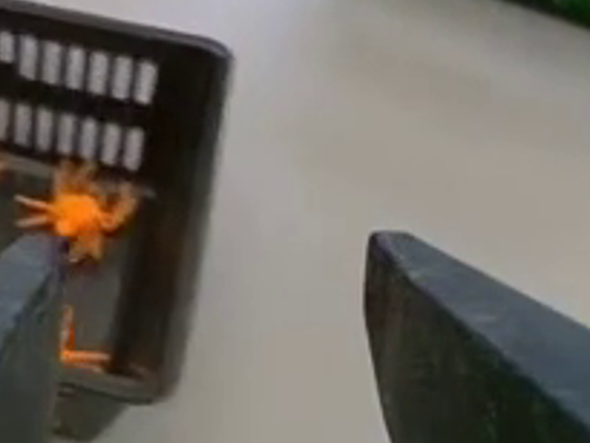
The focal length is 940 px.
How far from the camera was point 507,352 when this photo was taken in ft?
0.259

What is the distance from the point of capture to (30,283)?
0.289 feet

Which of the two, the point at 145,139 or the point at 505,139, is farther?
the point at 505,139

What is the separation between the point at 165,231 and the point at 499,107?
6.23 inches

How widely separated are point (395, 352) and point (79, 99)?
7.50 inches

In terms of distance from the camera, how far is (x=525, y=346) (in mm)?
80

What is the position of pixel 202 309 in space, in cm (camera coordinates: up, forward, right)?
(-2.5, 27.1, -2.7)

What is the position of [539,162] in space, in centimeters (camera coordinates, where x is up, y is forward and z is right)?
(2.2, 34.6, 8.3)

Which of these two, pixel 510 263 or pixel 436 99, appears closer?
pixel 510 263

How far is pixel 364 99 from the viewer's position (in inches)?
13.63

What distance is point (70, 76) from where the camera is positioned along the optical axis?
0.263m

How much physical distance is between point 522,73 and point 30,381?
319 millimetres

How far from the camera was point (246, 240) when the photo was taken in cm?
29.1

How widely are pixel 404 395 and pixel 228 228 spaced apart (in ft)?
0.652

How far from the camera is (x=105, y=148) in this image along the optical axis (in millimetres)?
283

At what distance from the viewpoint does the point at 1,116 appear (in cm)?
27.3

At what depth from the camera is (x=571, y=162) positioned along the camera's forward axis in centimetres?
35.0

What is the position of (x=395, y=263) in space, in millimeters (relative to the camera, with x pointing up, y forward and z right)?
(-4, 98, 10)

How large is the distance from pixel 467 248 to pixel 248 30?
116mm

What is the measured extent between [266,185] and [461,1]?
0.144 m
